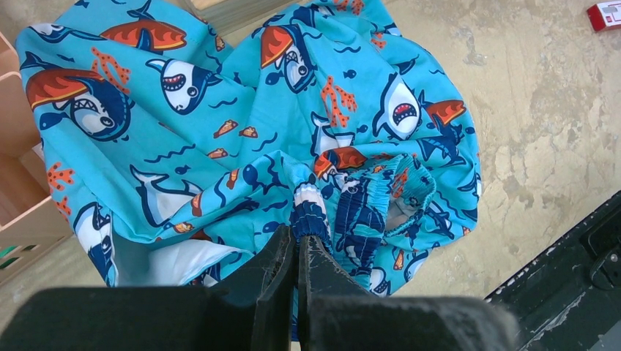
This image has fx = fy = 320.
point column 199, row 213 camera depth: 0.221 m.
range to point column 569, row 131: 0.416 m.
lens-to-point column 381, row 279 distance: 0.297 m.
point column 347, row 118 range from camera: 0.291 m.
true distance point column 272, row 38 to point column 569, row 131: 0.407 m.
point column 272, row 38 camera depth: 0.272 m.
